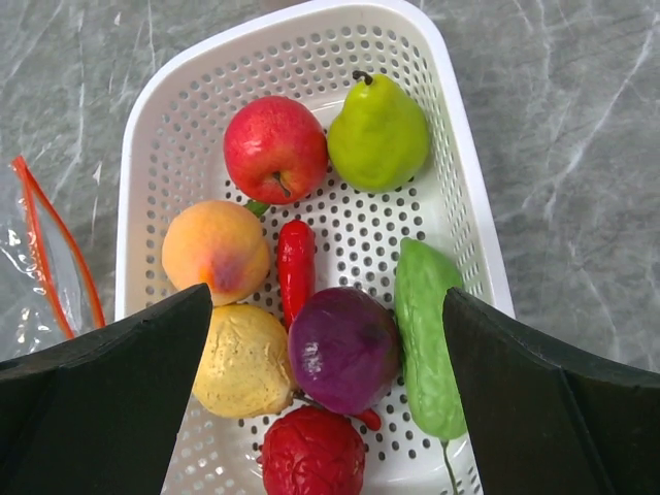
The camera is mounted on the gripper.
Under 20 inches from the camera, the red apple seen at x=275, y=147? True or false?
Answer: true
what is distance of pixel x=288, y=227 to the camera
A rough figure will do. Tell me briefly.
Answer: Seen from the camera, pixel x=288, y=227 lies at a depth of 12 inches.
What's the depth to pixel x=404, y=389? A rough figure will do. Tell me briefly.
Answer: In camera coordinates, pixel x=404, y=389 has a depth of 11 inches.
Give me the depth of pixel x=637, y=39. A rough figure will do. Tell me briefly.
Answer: The camera sees pixel x=637, y=39 at a depth of 12 inches.
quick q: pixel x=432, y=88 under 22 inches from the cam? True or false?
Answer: true
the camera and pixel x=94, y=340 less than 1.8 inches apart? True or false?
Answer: false
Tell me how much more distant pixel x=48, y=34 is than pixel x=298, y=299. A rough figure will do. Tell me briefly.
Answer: The distance from the camera to pixel x=48, y=34 exceeds that to pixel x=298, y=299 by 8 inches.
